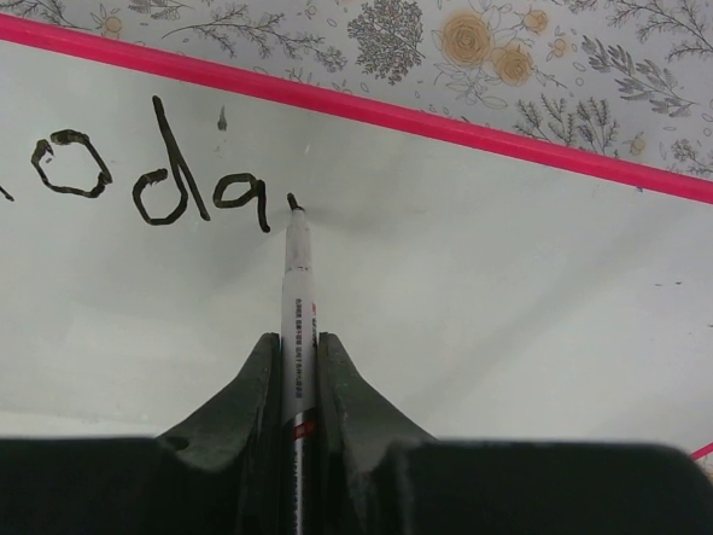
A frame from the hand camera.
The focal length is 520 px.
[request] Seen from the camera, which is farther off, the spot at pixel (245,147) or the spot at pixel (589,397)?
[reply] spot at pixel (589,397)
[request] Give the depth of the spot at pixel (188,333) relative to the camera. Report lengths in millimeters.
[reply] 228
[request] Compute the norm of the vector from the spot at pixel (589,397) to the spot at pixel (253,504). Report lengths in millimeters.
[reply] 228
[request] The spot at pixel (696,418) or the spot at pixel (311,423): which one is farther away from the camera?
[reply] spot at pixel (696,418)
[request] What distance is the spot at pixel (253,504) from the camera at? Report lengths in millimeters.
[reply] 68
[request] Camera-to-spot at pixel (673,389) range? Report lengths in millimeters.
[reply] 251
